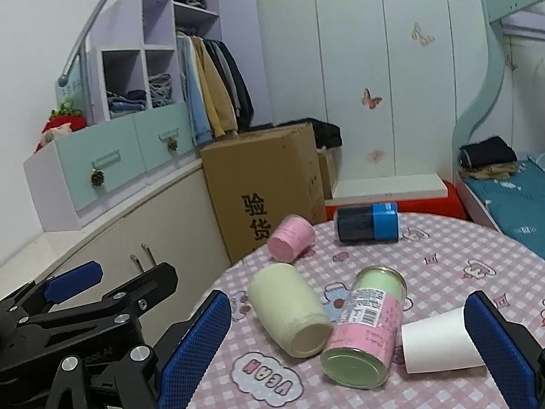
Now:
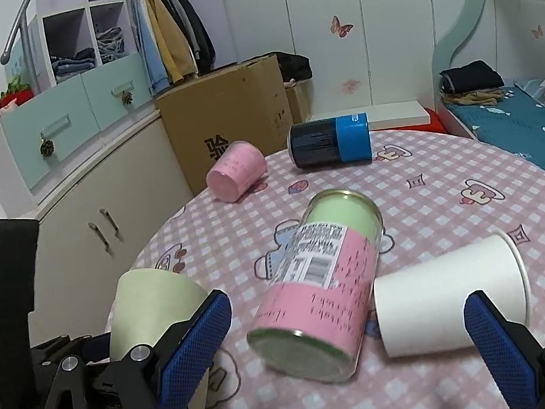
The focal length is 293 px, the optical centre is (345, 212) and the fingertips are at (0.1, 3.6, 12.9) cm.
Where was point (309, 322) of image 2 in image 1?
[365, 346]
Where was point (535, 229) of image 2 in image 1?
[515, 297]
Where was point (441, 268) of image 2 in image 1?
[444, 320]
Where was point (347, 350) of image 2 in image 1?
[385, 365]
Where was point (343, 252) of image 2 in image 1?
[384, 307]
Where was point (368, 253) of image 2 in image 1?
[397, 309]
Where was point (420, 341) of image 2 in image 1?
[431, 363]
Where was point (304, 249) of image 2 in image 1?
[360, 304]
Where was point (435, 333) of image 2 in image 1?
[437, 357]
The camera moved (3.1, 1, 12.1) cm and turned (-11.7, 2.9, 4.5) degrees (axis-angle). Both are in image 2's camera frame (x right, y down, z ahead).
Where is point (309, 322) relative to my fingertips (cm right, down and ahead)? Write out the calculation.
Same point in image 1: (365, 346)
Lens distortion: too large to triangulate
Depth: about 14.4 cm
Right of the camera: about -1.9 cm
Down from the camera: about 5.8 cm
Offset = (right, down, depth) - fingertips = (-1.9, 5.8, 14.4) - (0.1, 3.6, 12.9) = (-2.0, 2.2, 1.5) cm
Between the fingers? no
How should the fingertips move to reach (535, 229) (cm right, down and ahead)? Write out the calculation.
Same point in image 1: (515, 297)
Lens distortion: too large to triangulate
Depth: about 24.8 cm
Right of the camera: about 19.1 cm
Down from the camera: about 1.7 cm
Offset = (right, down, depth) - fingertips = (19.1, 1.7, 24.8) - (0.1, 3.6, 12.9) = (19.0, -1.9, 11.9) cm
Between the fingers? no
